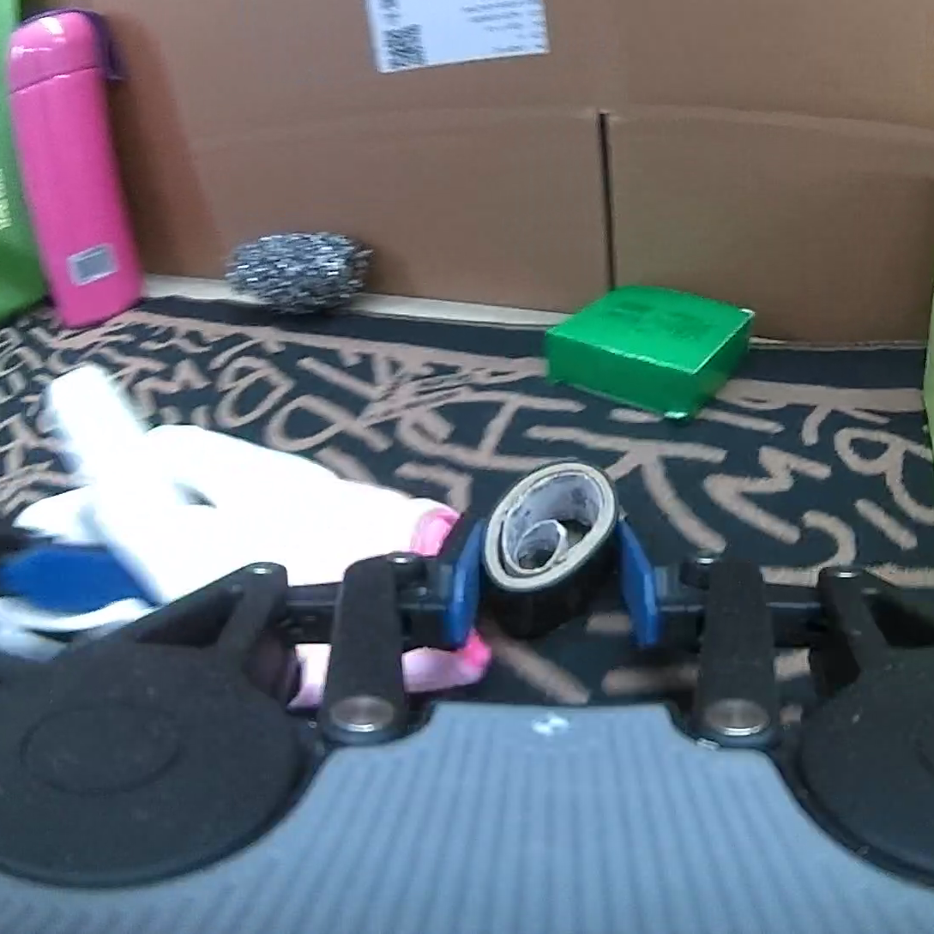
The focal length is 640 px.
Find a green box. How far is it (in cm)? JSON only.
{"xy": [658, 351], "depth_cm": 22.3}
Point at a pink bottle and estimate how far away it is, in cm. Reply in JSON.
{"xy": [63, 64], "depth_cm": 25.2}
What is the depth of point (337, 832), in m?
0.040
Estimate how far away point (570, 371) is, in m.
0.244
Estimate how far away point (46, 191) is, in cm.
27.5
